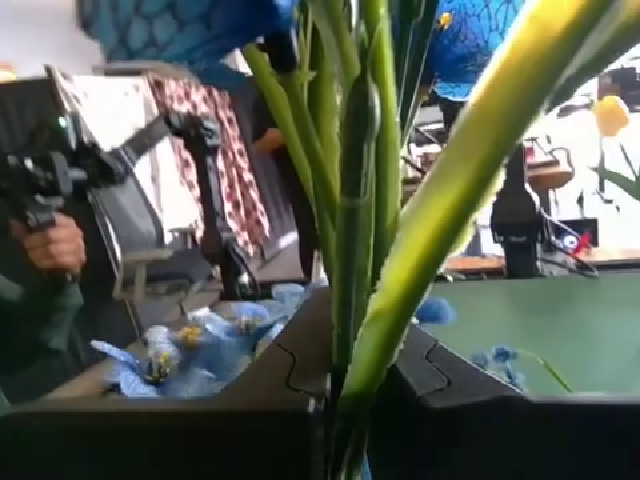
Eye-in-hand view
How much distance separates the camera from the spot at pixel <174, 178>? 3.256 m.
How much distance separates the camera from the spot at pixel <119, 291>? 2.411 m.
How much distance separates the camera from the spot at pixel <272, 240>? 4.019 m.
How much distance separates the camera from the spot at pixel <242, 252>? 0.987 m.
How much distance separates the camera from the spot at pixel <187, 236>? 3.323 m.
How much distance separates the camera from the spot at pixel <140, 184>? 2.759 m.
